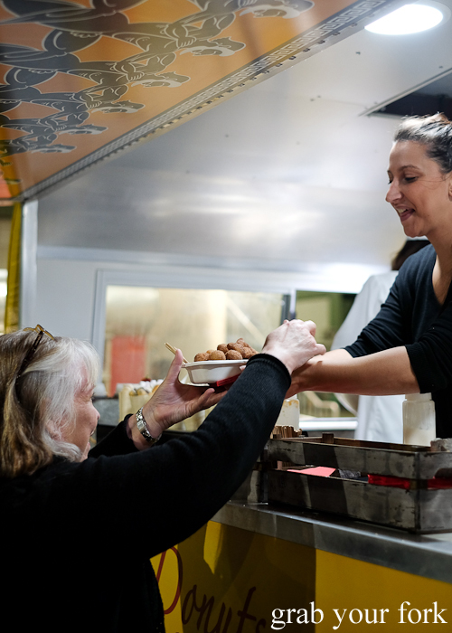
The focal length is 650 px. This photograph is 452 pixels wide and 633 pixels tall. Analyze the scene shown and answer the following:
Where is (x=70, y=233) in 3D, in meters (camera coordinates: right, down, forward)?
(-1.10, -0.58, 4.58)

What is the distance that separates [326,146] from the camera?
4172 millimetres

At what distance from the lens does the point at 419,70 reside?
122 inches

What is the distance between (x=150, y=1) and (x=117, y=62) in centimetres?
42

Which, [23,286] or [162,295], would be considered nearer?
[23,286]

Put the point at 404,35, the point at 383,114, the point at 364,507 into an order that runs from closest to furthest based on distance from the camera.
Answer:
the point at 364,507, the point at 404,35, the point at 383,114

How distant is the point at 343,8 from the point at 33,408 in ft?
3.80

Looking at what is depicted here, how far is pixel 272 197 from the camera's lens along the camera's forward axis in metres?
4.75

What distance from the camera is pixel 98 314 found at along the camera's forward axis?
4758 mm

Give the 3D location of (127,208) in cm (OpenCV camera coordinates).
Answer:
(-69, -75, 455)

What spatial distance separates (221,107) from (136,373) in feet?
7.19

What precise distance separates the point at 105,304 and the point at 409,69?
2.67 meters

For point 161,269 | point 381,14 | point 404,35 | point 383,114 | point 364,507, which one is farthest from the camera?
point 161,269

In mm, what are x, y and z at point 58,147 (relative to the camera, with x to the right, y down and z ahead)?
(-723, -727, 2811)

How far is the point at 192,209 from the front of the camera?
15.4 feet

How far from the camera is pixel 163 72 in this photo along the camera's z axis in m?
1.98

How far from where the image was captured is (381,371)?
5.23 feet

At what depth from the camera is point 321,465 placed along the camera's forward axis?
1370 millimetres

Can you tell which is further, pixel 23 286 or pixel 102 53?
pixel 23 286

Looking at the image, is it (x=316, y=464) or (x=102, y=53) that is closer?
(x=316, y=464)

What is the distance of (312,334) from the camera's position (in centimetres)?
145

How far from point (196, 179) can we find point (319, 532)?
138 inches

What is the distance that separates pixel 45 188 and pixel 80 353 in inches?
102
